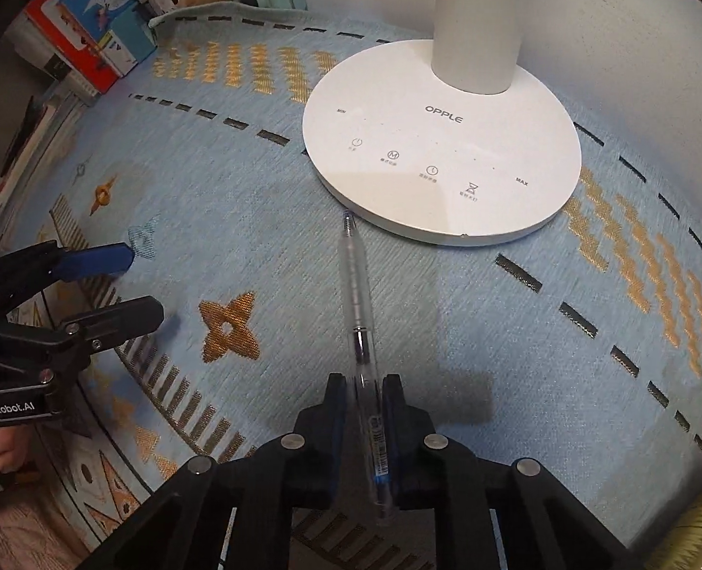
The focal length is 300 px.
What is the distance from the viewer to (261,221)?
16.3cm

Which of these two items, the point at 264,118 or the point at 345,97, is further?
the point at 264,118

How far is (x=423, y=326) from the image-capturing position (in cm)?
13.5

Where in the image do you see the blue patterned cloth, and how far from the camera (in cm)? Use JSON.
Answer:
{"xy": [239, 225], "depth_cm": 16.5}

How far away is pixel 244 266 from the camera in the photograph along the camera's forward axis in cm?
15.8

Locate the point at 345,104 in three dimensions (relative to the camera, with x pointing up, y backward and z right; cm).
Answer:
(10.7, -15.7, -0.4)

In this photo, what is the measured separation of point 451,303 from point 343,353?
2.16 inches

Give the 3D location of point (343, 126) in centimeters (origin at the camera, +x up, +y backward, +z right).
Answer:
(8.8, -15.2, -0.5)

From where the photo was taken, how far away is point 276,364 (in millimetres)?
141

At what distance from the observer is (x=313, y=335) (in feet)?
0.466

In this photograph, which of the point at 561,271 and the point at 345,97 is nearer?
the point at 561,271

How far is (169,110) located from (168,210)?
13.4 centimetres

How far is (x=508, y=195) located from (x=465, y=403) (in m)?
0.100

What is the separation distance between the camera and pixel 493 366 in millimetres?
124

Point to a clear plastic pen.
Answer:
(356,285)

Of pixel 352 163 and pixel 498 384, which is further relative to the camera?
pixel 352 163

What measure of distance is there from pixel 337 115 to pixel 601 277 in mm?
173

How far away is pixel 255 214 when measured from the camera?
16.5 cm

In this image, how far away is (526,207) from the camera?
0.408ft
